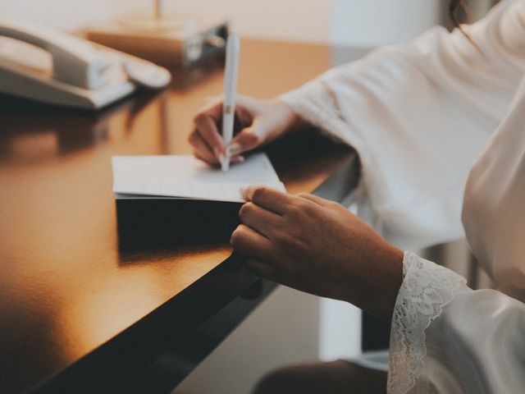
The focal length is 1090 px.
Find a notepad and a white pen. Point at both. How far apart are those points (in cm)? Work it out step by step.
Notepad: at (189, 177), depth ≈ 103.0 cm
White pen: at (229, 97), depth ≈ 106.8 cm
Offset across the image ≈ 8.7 cm
Depth offset = 106.8 - 103.0 = 3.8 cm
Distance = √(offset across the image² + depth offset²) = √(8.7² + 3.8²) = 9.5 cm
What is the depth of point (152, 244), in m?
0.911
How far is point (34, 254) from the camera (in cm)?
89.6
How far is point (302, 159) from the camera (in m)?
1.120
